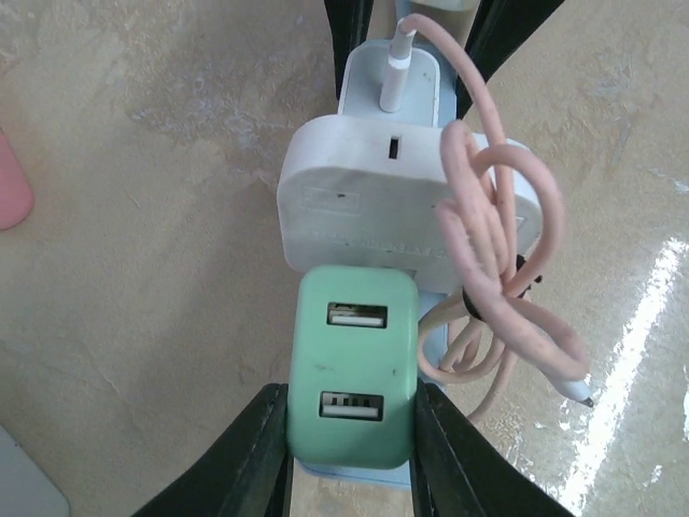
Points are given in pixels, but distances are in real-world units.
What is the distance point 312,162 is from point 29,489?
0.188 metres

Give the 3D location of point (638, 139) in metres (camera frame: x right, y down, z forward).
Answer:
(0.138, -0.057, 0.196)

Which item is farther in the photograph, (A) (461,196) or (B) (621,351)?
(B) (621,351)

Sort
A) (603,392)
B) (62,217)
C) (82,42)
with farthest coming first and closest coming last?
(82,42), (62,217), (603,392)

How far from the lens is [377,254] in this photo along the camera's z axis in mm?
113

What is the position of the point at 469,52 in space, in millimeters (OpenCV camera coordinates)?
(47, -79, 159)

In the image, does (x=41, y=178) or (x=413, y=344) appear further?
(x=41, y=178)

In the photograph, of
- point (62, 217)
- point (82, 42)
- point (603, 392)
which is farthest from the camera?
point (82, 42)

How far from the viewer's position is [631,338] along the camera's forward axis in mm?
175

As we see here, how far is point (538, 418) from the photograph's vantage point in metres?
0.170

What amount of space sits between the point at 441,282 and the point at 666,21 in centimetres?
20.4

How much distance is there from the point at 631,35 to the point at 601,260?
120 mm

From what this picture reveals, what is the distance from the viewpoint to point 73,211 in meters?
0.203

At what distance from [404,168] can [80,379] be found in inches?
6.93

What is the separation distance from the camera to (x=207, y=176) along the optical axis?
8.02 inches

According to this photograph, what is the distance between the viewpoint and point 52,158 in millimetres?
211

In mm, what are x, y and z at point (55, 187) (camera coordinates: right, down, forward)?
(-144, -36, 207)

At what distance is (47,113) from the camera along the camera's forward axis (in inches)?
8.55

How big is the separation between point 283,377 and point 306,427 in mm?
101

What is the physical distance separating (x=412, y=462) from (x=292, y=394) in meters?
0.029

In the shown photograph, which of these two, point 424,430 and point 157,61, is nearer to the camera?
point 424,430

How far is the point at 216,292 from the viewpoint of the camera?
190mm

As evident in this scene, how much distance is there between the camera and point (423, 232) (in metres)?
0.103
